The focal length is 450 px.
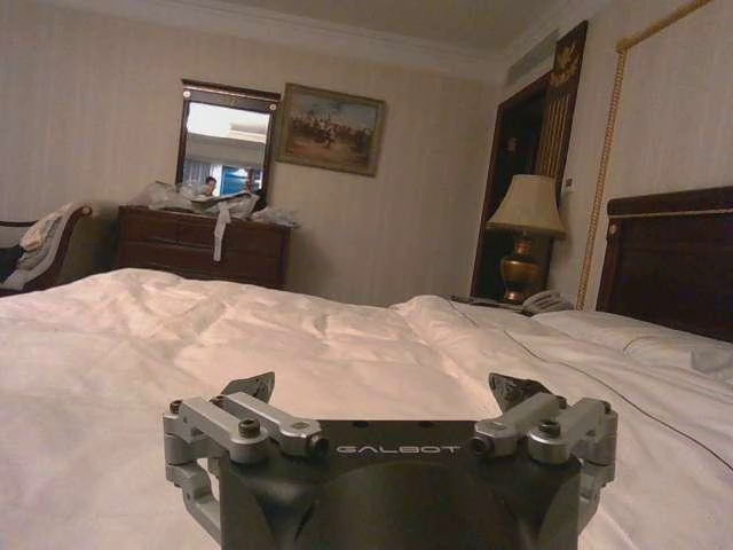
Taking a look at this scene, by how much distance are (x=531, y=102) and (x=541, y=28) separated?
49.4cm

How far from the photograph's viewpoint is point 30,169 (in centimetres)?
345.6

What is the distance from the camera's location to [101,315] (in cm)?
98.6

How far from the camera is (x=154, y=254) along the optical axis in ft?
10.277

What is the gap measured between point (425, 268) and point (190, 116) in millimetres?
2267

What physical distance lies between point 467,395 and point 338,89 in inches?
133.09

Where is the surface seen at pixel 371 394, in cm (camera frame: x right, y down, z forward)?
(1.7, 18.8, 72.5)

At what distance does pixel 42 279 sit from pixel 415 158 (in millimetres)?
2844

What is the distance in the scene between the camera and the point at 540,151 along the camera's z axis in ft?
9.646

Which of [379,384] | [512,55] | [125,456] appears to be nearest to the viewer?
[125,456]

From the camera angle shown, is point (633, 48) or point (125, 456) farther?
point (633, 48)

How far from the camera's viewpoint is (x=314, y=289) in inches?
149.62

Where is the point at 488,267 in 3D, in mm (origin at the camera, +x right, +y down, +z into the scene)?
(1059, -91, 3736)

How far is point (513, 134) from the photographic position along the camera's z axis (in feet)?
12.112

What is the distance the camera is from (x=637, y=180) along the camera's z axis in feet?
6.666

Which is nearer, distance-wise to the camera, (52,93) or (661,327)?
(661,327)

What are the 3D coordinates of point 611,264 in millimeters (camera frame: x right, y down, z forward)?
(1142, -65, 2037)

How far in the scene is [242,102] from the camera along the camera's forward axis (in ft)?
11.543

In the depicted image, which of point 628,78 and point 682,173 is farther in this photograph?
point 628,78

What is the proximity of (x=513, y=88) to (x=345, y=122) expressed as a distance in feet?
4.474

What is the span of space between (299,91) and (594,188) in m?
2.383

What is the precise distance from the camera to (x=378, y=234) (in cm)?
381.3

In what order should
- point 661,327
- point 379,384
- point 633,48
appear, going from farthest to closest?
point 633,48 > point 661,327 > point 379,384
